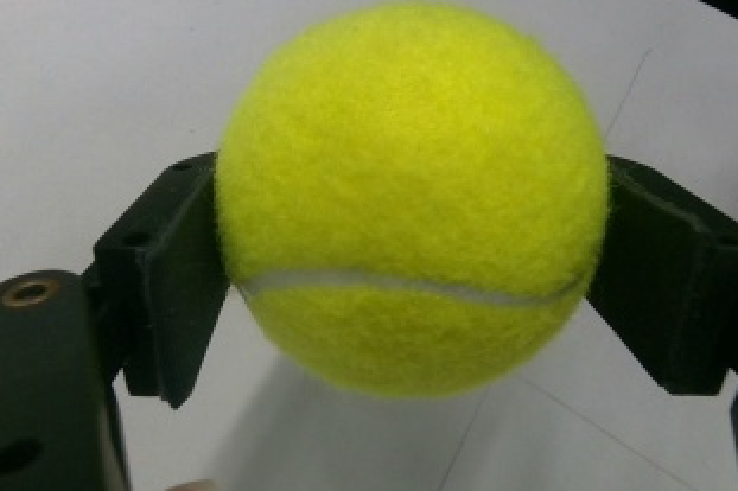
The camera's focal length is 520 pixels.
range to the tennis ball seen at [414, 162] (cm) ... 7.2
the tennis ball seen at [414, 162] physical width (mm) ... 66
